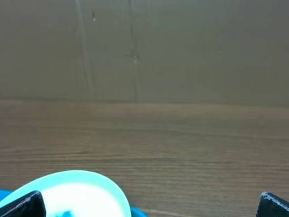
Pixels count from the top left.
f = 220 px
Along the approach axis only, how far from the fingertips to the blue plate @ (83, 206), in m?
0.146
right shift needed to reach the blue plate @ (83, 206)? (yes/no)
No.
